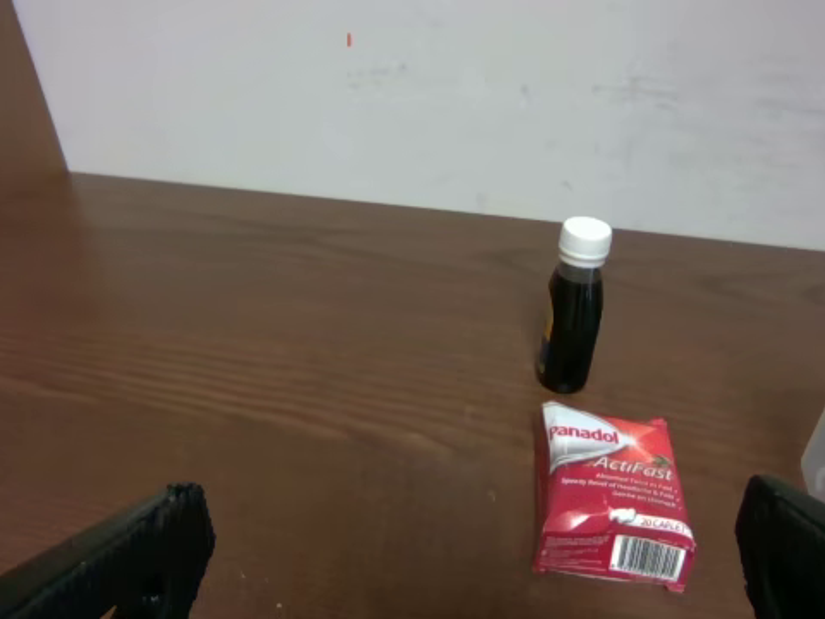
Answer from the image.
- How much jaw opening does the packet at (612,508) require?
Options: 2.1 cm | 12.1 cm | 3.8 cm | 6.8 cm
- 6.8 cm
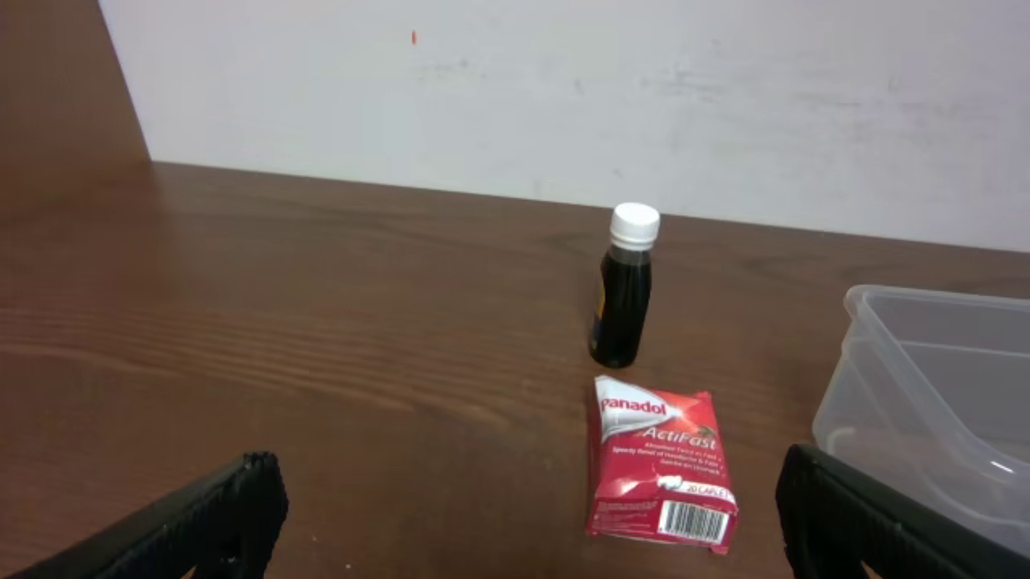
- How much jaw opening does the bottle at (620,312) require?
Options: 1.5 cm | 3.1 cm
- 3.1 cm
